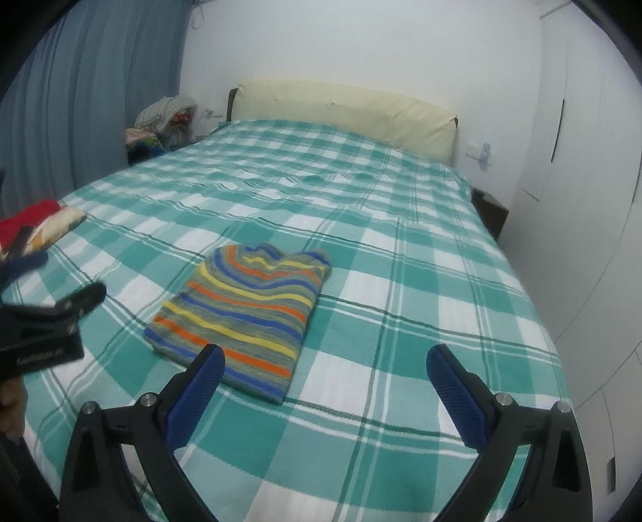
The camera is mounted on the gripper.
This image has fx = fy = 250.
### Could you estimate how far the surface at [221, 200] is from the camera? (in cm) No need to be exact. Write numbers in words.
sixty-one centimetres

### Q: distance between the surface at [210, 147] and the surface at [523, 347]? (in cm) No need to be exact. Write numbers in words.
one hundred sixty-seven centimetres

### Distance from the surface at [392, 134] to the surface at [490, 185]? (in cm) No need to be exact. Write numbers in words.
eighty-three centimetres

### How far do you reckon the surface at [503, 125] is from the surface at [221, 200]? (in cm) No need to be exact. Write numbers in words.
one hundred eighty-two centimetres

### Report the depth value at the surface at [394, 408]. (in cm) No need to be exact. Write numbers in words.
twenty-four centimetres

